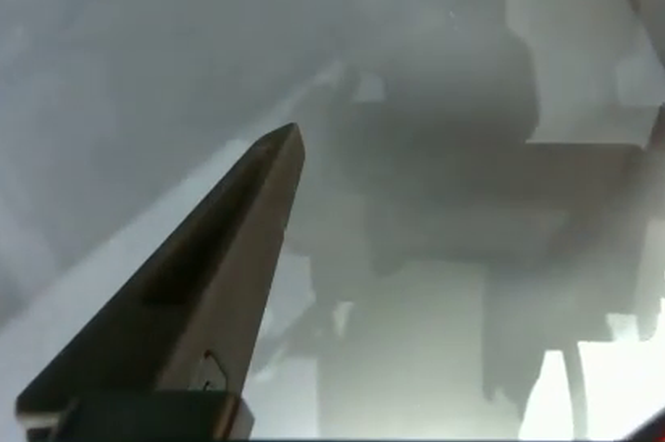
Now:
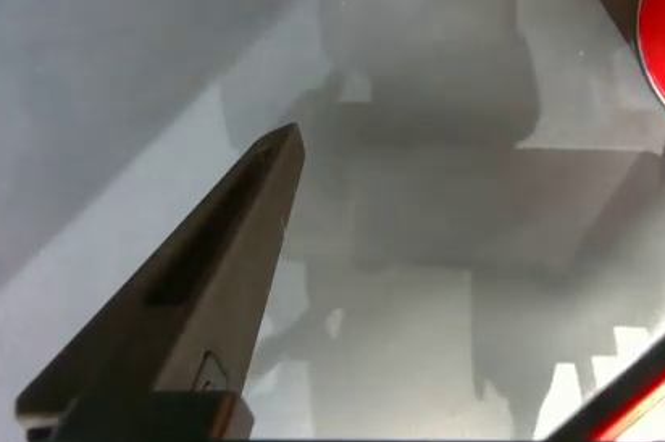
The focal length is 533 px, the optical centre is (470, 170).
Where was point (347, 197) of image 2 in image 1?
[360, 193]
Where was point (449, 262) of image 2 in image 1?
[461, 261]
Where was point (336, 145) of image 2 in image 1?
[351, 140]
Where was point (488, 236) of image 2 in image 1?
[501, 236]
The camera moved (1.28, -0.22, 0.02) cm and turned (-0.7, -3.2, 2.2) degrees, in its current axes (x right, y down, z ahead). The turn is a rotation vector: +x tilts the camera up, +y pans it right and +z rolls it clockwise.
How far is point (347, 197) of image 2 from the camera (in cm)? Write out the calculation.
In image 1: (360, 193)
Lens distortion: small
With the camera's turn undone = (360, 193) rotated by (0.7, 3.2, -2.2) degrees = (392, 190)
Disparity in x = 392 - 347 = 45 px
Pixels from centre = 392 - 470 = -78 px
Depth = (focal length · move right - pixels from centre · move ahead) / disparity = (533 · 1.28 - (-78) · 0.02) / 45 = (682.24 - (-1.56)) / 45 = 683.8 / 45 = 15.2 cm
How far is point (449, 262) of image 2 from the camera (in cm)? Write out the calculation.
In image 1: (461, 261)
Lens distortion: small
With the camera's turn undone = (461, 261) rotated by (0.7, 3.2, -2.2) degrees = (494, 254)
Disparity in x = 494 - 449 = 45 px
Pixels from centre = 494 - 470 = 24 px
Depth = (focal length · move right - pixels from centre · move ahead) / disparity = (533 · 1.28 - 24 · 0.02) / 45 = (682.24 - 0.48) / 45 = 681.76 / 45 = 15.2 cm
